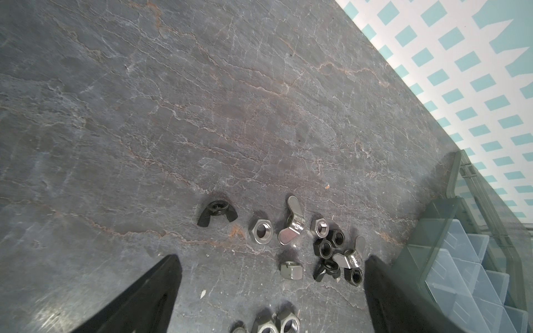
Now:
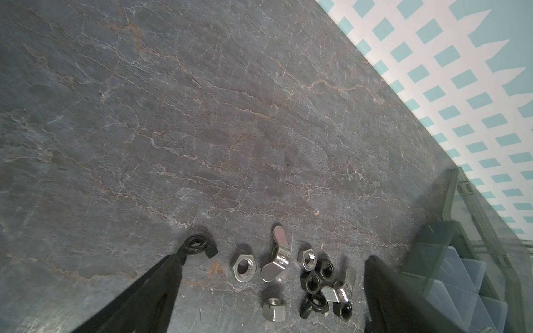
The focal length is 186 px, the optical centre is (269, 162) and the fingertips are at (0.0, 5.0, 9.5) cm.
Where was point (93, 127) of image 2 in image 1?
[121, 98]
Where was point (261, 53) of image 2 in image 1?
[272, 35]
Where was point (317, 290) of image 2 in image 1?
[330, 256]
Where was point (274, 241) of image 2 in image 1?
[289, 210]
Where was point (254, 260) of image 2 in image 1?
[271, 225]
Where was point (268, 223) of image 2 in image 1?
[282, 193]
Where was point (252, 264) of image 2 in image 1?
[269, 228]
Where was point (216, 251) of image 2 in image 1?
[236, 216]
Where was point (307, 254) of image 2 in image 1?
[319, 223]
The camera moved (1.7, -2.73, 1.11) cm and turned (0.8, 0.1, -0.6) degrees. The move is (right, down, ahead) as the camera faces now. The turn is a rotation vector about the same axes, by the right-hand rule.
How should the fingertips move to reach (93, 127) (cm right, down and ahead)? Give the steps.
Match in image 1: (121, 98)
Lens distortion: small
Corrected for the turn = (121, 98) rotated by (-0.8, -0.1, 0.6) degrees = (122, 99)
Parallax in x = 122 − 93 = 29 px
Pixels from centre = 122 − 269 = -147 px
Depth = (focal length × move right − pixels from centre × move ahead) / parallax = (186 × 1.7 − (-147) × 1.11) / 29 = (316.2 − (-163.17)) / 29 = 479.37 / 29 = 16.5 cm
Right of the camera ≈ -15.6 cm
Down from the camera ≈ -2.9 cm
Offset = (right, down, depth) − fingertips = (-15.6, -2.9, 16.5) − (0.0, 5.0, 9.5) = (-15.6, -7.9, 7.0) cm
Between the fingers? no
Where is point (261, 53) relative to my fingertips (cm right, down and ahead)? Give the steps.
Match in image 1: (272, 35)
Lens distortion: small
Corrected for the turn = (272, 35) rotated by (-0.8, -0.1, 0.6) degrees = (273, 39)
Parallax in y = 39 − 53 = -14 px
Pixels from centre = 39 − 162 = -123 px
Depth = (focal length × move down − pixels from centre × move ahead) / parallax = (186 × (-2.73) − (-123) × 1.11) / (-14) = (-507.78 − (-136.53)) / (-14) = -371.25 / (-14) = 26.5 cm
Right of the camera ≈ -1.0 cm
Down from the camera ≈ -14.4 cm
Offset = (right, down, depth) − fingertips = (-1.0, -14.4, 26.5) − (0.0, 5.0, 9.5) = (-1.0, -19.4, 17.0) cm
Between the fingers? no
